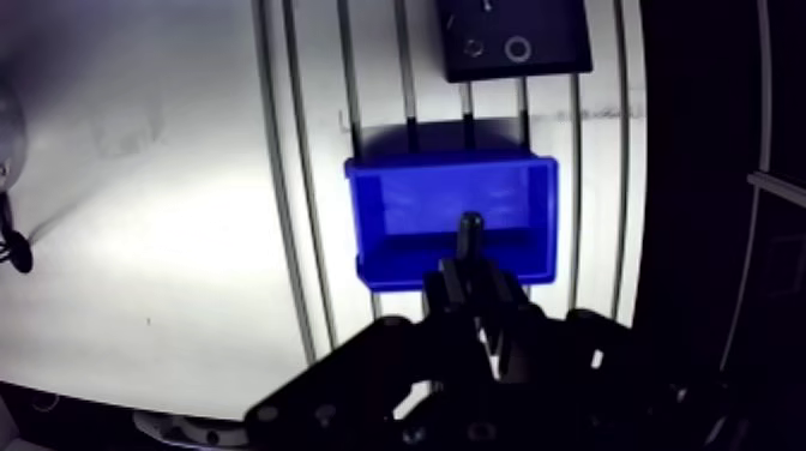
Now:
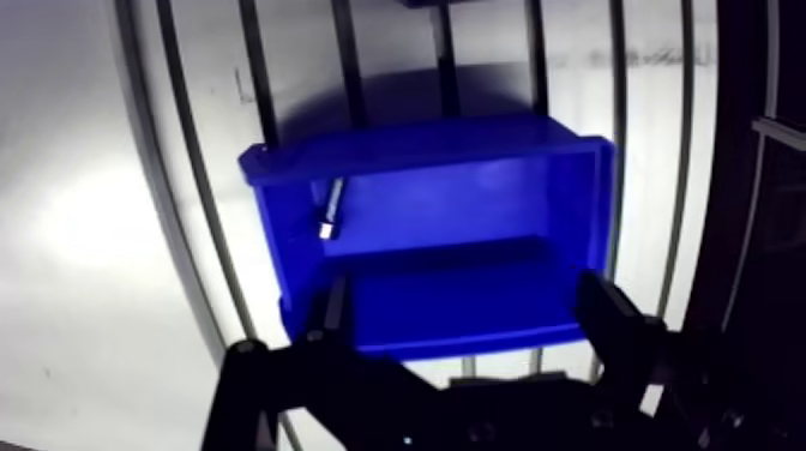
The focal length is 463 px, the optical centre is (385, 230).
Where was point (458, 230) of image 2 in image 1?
hidden
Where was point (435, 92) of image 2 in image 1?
[461, 135]
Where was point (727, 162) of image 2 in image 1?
[723, 213]
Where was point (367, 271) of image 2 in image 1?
[412, 245]
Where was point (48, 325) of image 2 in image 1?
[158, 283]
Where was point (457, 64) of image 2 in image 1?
[475, 117]
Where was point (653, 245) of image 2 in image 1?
[604, 241]
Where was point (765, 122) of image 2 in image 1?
[759, 175]
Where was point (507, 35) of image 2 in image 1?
[506, 100]
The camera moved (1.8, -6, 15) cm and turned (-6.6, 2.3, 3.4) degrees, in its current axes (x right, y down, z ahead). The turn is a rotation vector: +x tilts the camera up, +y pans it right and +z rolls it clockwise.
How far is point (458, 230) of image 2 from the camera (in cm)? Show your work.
In image 1: hidden, so can't triangulate
Depth ≈ 26.9 cm
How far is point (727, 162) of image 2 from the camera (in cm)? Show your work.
In image 1: (723, 213)
Lens distortion: too large to triangulate
Depth ≈ 117.8 cm
